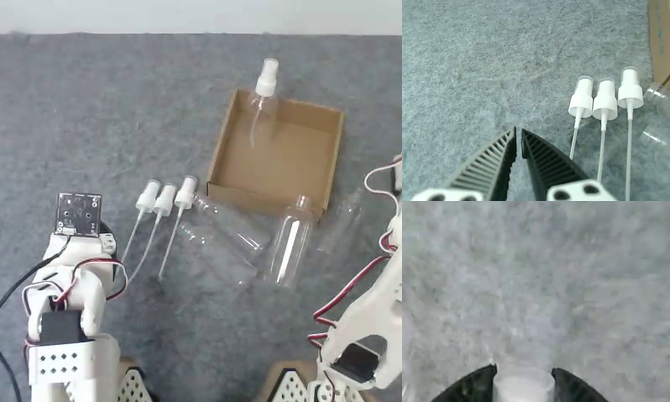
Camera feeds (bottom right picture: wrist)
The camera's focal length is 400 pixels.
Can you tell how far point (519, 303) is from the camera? approx. 6.4 inches
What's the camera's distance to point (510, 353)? approx. 6.7 inches
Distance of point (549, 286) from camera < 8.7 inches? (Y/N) Y
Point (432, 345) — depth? approx. 6.7 inches
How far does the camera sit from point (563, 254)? approx. 6.2 inches
